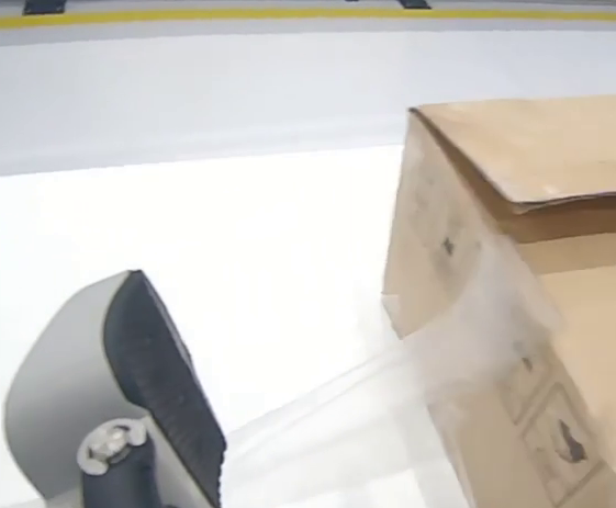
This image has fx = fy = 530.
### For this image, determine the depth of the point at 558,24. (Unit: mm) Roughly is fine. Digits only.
2369

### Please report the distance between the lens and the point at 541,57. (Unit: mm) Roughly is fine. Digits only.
2123

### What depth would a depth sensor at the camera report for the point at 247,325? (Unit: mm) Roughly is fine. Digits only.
386

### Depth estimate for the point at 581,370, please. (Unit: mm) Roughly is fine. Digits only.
170

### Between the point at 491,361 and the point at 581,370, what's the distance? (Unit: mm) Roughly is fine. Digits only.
59

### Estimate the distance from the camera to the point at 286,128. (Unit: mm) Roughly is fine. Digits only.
1679

